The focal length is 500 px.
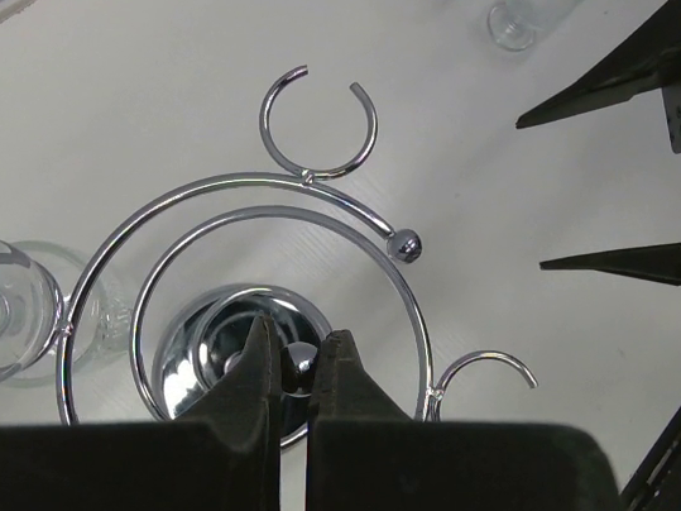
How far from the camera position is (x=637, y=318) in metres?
0.52

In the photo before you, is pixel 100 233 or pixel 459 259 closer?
pixel 100 233

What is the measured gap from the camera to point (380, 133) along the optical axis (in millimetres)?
486

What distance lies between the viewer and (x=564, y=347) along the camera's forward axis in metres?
0.49

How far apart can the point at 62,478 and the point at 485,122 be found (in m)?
0.54

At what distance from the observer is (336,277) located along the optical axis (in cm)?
45.0

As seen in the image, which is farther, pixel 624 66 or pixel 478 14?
pixel 478 14

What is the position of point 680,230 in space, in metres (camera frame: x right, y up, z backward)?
(0.378, 0.027, -0.548)

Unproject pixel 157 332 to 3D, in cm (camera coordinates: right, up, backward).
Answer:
(-15.2, -6.4, -40.7)

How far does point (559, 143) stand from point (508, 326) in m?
0.21

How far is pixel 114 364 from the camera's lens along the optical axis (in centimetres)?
39.5

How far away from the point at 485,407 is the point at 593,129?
32.5 centimetres

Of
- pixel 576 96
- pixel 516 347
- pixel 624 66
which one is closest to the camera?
pixel 624 66

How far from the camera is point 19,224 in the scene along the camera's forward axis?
39.8cm

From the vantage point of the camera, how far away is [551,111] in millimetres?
284

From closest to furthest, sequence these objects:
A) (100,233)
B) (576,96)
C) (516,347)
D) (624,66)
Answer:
(624,66) → (576,96) → (100,233) → (516,347)

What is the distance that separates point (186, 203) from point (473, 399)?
0.32 m

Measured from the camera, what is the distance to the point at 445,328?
0.47m

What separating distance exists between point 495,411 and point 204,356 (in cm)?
27.4

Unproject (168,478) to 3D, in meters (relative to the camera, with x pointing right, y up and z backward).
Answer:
(-0.011, -0.015, -0.031)

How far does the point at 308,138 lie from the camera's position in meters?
0.47

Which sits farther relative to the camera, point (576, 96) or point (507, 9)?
point (507, 9)

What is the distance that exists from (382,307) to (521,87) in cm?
28.6
